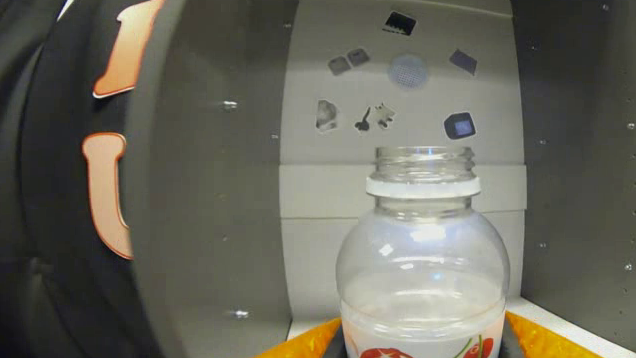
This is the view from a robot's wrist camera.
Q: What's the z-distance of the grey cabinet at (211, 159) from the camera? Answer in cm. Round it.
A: ~20 cm.
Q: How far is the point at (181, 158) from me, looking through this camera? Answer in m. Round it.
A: ~0.16 m.
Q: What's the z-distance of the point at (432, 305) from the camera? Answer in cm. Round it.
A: ~9 cm.
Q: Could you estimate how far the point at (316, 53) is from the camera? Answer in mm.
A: ~440 mm.
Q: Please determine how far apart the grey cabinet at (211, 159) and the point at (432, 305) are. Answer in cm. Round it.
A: ~16 cm.
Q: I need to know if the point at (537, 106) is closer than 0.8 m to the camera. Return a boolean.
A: True
